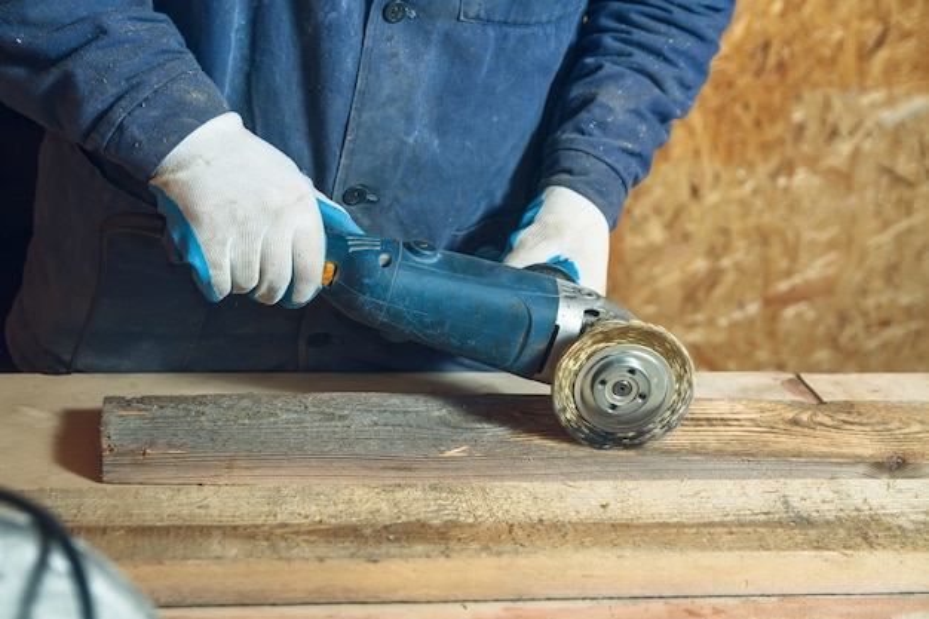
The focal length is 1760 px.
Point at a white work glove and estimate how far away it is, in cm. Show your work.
Pixel: (244, 215)
Endpoints: (178, 144), (315, 294)
Size in the image = √((315 - 178)² + (294 - 144)²) = 203 px
Actual size ≈ 14.5 cm
Depth = focal length × actual size / size in the image = 1760 × 14.5 / 203 = 125.7 cm
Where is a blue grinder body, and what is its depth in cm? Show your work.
Pixel: (447, 300)
Endpoints: (328, 259), (557, 333)
Size in the image = √((557 - 328)² + (333 - 259)²) = 241 px
Actual size ≈ 17.6 cm
Depth = focal length × actual size / size in the image = 1760 × 17.6 / 241 = 128.5 cm
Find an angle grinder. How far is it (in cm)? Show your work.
Pixel: (521, 331)
Endpoints: (328, 251), (687, 403)
Size in the image = √((687 - 328)² + (403 - 251)²) = 390 px
Actual size ≈ 28.4 cm
Depth = focal length × actual size / size in the image = 1760 × 28.4 / 390 = 128.2 cm
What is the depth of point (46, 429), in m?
1.29
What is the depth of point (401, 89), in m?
1.36
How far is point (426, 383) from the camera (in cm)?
140.7
